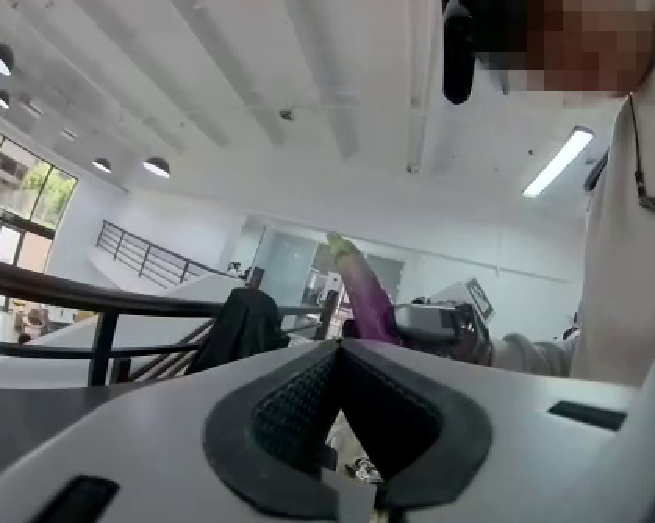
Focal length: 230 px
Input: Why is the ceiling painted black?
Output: The ceiling is actually white, not black.
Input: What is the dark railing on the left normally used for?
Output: It is normally used to keep people from falling and to give them something to hold on to.
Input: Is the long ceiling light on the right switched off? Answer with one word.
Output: No
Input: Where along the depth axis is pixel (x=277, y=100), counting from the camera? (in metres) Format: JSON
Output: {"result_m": 2.97}
